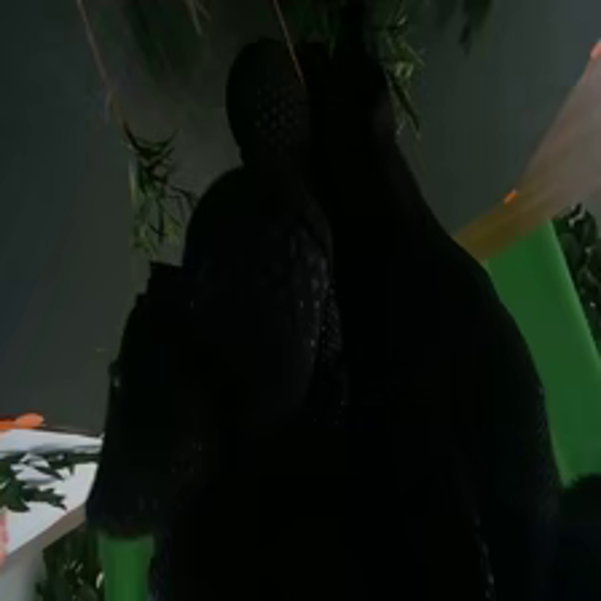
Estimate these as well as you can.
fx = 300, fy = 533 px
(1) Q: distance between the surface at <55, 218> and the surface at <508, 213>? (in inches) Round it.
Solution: The surface at <55, 218> and the surface at <508, 213> are 16 inches apart.
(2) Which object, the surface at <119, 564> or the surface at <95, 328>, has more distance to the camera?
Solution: Of the surface at <119, 564> and the surface at <95, 328>, the more remote from the camera is the surface at <119, 564>.
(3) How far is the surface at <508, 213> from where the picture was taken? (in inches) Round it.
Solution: The depth of the surface at <508, 213> is 14 inches.
